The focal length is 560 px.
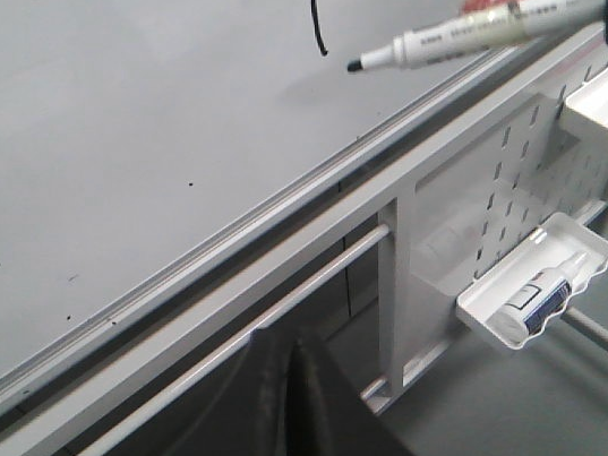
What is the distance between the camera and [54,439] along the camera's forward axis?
0.306 metres

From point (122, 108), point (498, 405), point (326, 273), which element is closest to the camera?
point (122, 108)

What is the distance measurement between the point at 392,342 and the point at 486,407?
57.6 centimetres

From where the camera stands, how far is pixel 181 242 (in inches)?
11.34

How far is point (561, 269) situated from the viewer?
25.97 inches

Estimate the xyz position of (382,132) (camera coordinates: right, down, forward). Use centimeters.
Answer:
(4.9, -6.0, 34.9)

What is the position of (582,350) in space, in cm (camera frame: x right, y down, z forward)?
(53.7, 23.5, 111.6)

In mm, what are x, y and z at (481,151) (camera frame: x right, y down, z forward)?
(151, -66, 479)

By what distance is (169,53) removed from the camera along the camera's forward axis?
0.725ft

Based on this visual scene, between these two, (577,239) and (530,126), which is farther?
(577,239)

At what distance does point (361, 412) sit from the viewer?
0.268 feet

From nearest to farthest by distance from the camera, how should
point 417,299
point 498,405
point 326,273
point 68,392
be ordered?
point 68,392 < point 326,273 < point 417,299 < point 498,405

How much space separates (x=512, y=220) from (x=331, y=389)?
1.952ft

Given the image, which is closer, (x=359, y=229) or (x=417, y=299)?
(x=359, y=229)

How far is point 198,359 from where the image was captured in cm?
37.5

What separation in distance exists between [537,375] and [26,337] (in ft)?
3.395

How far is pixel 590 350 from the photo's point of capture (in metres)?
1.114

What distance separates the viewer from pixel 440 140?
40.7 centimetres

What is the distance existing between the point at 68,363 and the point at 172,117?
13.7 centimetres

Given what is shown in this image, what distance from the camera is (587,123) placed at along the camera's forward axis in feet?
1.743

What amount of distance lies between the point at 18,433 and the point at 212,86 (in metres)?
0.211

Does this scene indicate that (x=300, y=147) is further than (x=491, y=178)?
No
